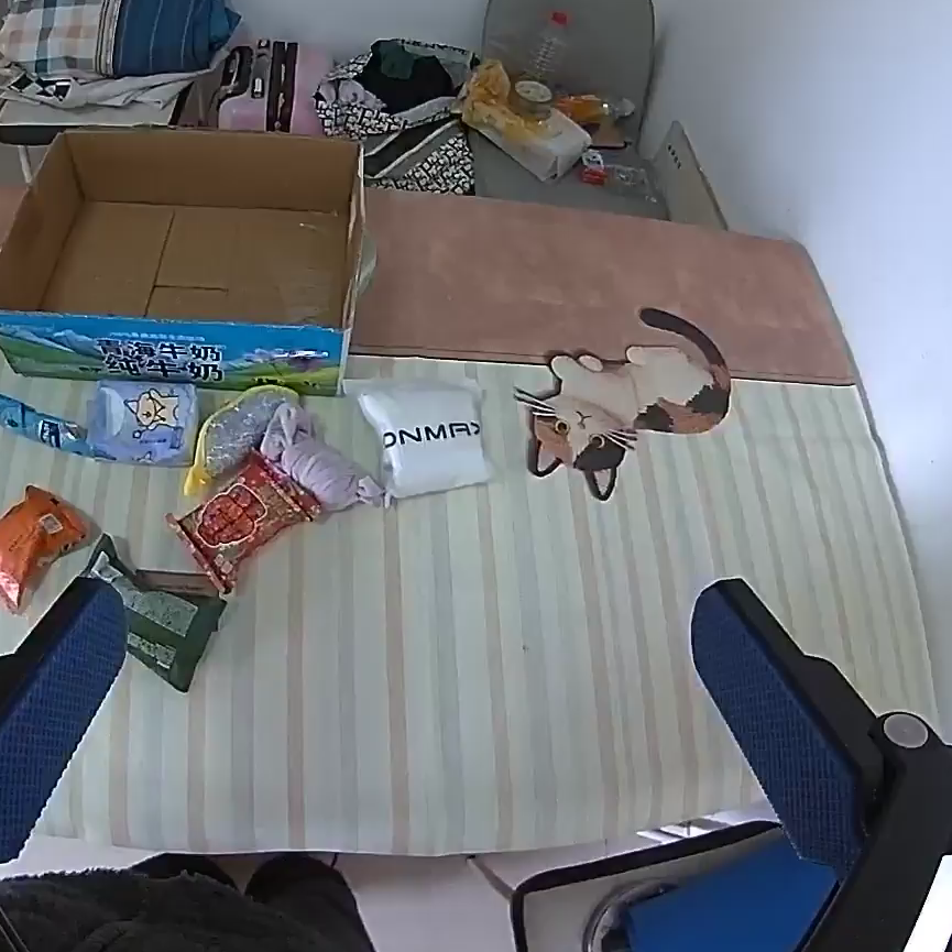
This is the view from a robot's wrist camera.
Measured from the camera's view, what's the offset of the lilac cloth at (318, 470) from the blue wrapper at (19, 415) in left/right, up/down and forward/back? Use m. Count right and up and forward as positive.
(+0.292, -0.048, +0.029)
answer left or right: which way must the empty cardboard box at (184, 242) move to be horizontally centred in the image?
right
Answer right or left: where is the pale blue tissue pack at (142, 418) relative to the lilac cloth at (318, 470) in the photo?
left
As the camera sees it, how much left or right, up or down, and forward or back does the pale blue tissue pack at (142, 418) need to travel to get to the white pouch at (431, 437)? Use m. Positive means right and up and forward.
(+0.266, -0.017, +0.033)
